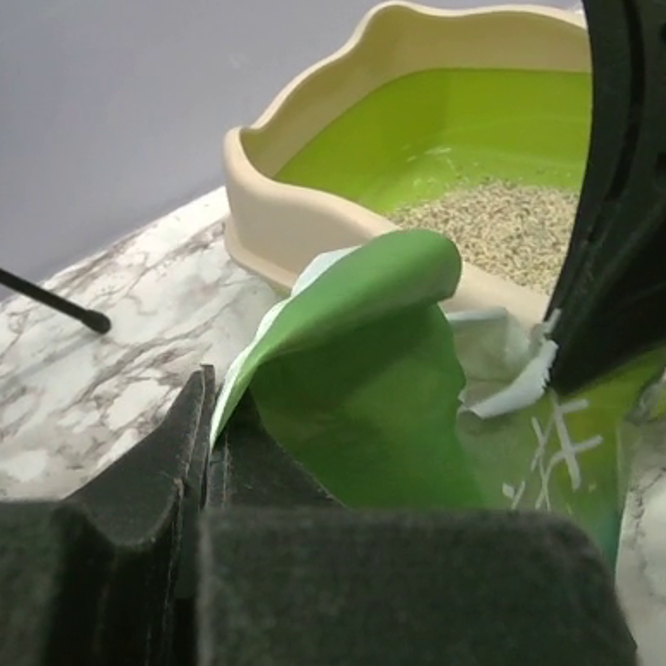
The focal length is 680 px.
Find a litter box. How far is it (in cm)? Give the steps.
Pixel: (479, 93)
Endpoints: (365, 18), (428, 201)
Apparent size = √((428 - 365)² + (201 - 18)²) = 194 px
Real size ≈ 16.5 cm
Distance from the camera = focal length · real size / apparent size = 680 · 16.5 / 194 = 57.8 cm
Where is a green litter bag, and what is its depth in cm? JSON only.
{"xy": [413, 407], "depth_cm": 14.9}
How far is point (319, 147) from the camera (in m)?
0.59
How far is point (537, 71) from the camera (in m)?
0.53
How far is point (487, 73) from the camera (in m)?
0.56
